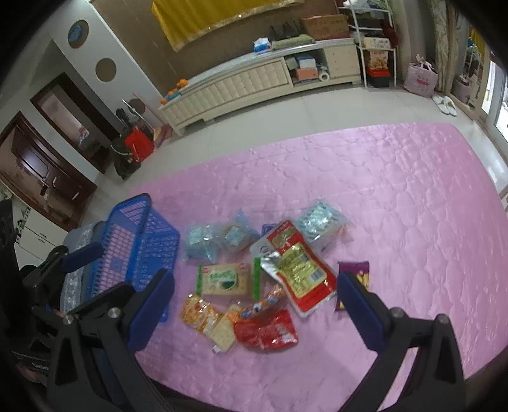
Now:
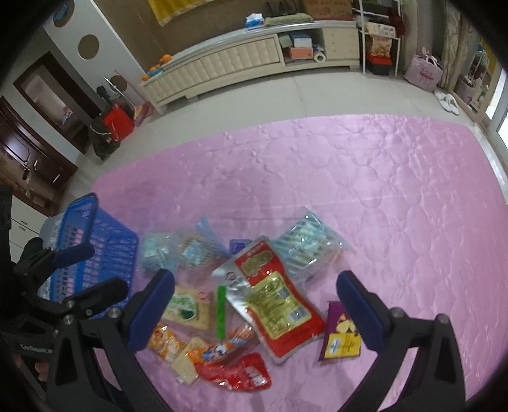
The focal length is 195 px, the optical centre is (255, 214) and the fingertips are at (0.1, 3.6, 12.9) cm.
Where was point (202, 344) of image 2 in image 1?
[239, 309]
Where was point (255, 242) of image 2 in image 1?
[282, 222]
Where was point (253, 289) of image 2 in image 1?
[282, 257]
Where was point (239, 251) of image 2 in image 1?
[269, 230]
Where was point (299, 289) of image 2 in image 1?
[317, 255]
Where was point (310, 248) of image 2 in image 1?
[321, 223]
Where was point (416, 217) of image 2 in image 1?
[403, 199]
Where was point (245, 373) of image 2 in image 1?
[276, 330]
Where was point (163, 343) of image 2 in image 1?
[203, 316]
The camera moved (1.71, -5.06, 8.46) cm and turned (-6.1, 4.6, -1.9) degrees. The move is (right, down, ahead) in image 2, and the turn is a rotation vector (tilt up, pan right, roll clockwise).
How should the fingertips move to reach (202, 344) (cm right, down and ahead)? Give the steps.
Same point in image 1: (239, 309)
Lens distortion: too large to triangulate
Depth by eye: about 20.8 cm
Right of the camera: about -7.0 cm
Down from the camera: about 17.1 cm
From the fingertips = (right, down, depth) - fingertips = (-7.0, 17.1, 20.8) - (0.1, 3.6, 12.9) = (-7.1, 13.5, 7.9) cm
Would the fingertips close on that exact spot? no
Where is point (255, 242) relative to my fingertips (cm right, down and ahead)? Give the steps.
Same point in image 1: (282, 222)
Lens distortion: small
Without the rotation = (282, 222) rotated by (6.1, -4.6, 1.9) degrees = (266, 202)
Parallax in y = 202 - 242 = -40 px
Pixels from centre = 202 - 214 = -12 px
Depth = (focal length * move down - pixels from centre * move ahead) / parallax = (195 * (-5.06) - (-12) * 8.46) / (-40) = (-986.7 - (-101.52)) / (-40) = -885.18 / (-40) = 22.1 cm
Right of the camera = (x - centre x) * depth / focal length = (255 - 255) * 22.1 / 195 = 0.0 cm
Down from the camera = (y - centre y) * depth / focal length = (242 - 214) * 22.1 / 195 = 3.2 cm
From the fingertips = (right, down, depth) - fingertips = (0.0, 3.2, 22.1) - (0.1, 3.6, 12.9) = (-0.1, -0.4, 9.2) cm
Would the fingertips close on that exact spot? no
